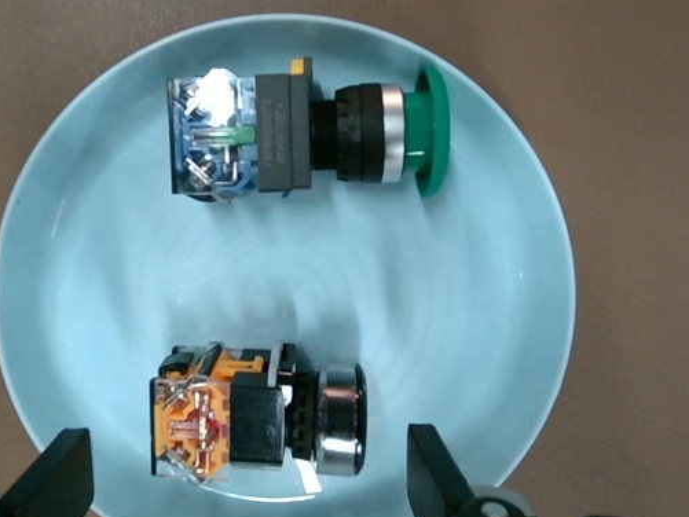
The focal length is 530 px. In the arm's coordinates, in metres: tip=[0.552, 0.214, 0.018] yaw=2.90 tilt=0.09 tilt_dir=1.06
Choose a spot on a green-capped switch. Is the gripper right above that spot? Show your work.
Green-capped switch: at (296, 134)
Where the gripper would land: (252, 436)
Gap right in the picture ≈ 0.015 m
Gap up in the picture ≈ 0.091 m
Picture right, in the arm's axes = (cos(yaw), sin(yaw)) = (cos(2.90), sin(2.90)) = (-0.971, 0.239)
Picture up, in the arm's axes = (-sin(yaw), cos(yaw)) = (-0.239, -0.971)
Move = gap right × picture right + gap up × picture up = 0.015 × (-0.971, 0.239) + 0.091 × (-0.239, -0.971) = (-0.036, -0.085) m
New position = tip + move = (0.552, 0.214) + (-0.036, -0.085) = (0.516, 0.129) m
Length of the move = √((-0.036)² + (-0.085)²) = 0.092 m
Lined up (within 0.02 m)? 0.092 ≥ 0.02, so no
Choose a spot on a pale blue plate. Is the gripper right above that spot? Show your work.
Pale blue plate: at (88, 245)
Where the gripper would land: (252, 436)
Gap right in the picture ≈ -0.058 m
Gap up in the picture ≈ 0.055 m
Picture right, in the arm's axes = (cos(yaw), sin(yaw)) = (cos(2.90), sin(2.90)) = (-0.971, 0.239)
Picture up, in the arm's axes = (-sin(yaw), cos(yaw)) = (-0.239, -0.971)
Move = gap right × picture right + gap up × picture up = -0.058 × (-0.971, 0.239) + 0.055 × (-0.239, -0.971) = (0.043, -0.067) m
New position = tip + move = (0.552, 0.214) + (0.043, -0.067) = (0.595, 0.147) m
Length of the move = √(0.043² + (-0.067)²) = 0.080 m
Lined up (within 0.02 m)? 0.080 ≥ 0.02, so no
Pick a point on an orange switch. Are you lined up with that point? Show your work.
Orange switch: at (256, 411)
Where the gripper would land: (252, 436)
Gap right in the picture ≈ 0.001 m
Gap up in the picture ≈ 0.008 m
Picture right, in the arm's axes = (cos(yaw), sin(yaw)) = (cos(2.90), sin(2.90)) = (-0.971, 0.239)
Picture up, in the arm's axes = (-sin(yaw), cos(yaw)) = (-0.239, -0.971)
Move = gap right × picture right + gap up × picture up = 0.001 × (-0.971, 0.239) + 0.008 × (-0.239, -0.971) = (-0.003, -0.008) m
New position = tip + move = (0.552, 0.214) + (-0.003, -0.008) = (0.549, 0.206) m
Length of the move = √((-0.003)² + (-0.008)²) = 0.009 m
Lined up (within 0.02 m)? 0.009 < 0.02, so yes
